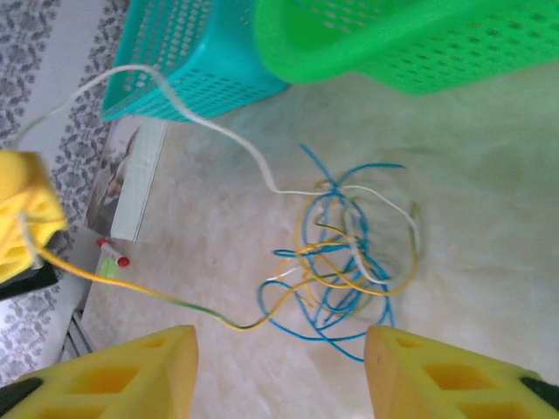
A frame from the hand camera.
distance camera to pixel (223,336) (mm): 304
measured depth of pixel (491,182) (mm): 174
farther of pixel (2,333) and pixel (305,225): pixel (2,333)
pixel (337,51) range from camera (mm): 139
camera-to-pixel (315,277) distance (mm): 232
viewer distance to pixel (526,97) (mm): 171
